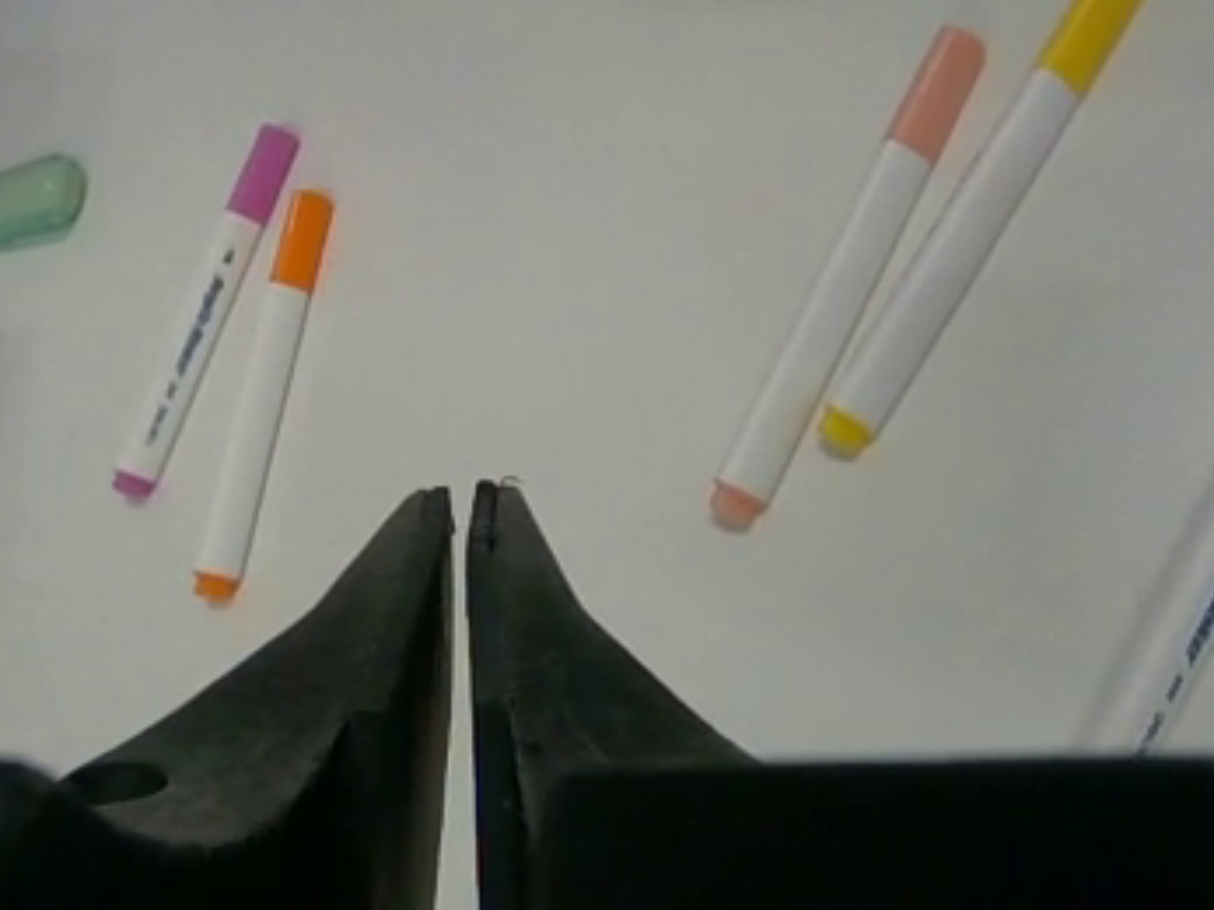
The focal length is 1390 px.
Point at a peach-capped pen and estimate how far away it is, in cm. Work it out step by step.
Position in the image: (949, 68)
Opposite edges: (725, 526), (967, 33)
Span in the image = √((967 − 725)² + (526 − 33)²) = 549 px
Actual span ≈ 12.4 cm
Distance from the camera = focal length × actual span / span in the image = 1390 × 12.4 / 549 = 31.4 cm
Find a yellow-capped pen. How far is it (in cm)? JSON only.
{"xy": [911, 320], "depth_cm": 29.8}
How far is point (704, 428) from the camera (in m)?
0.322
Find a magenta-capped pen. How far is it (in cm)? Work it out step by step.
Position in the image: (274, 152)
Opposite edges: (126, 496), (284, 126)
Span in the image = √((284 − 126)² + (496 − 126)²) = 402 px
Actual span ≈ 12.3 cm
Distance from the camera = focal length × actual span / span in the image = 1390 × 12.3 / 402 = 42.5 cm
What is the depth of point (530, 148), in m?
0.377
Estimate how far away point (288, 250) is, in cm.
40.7
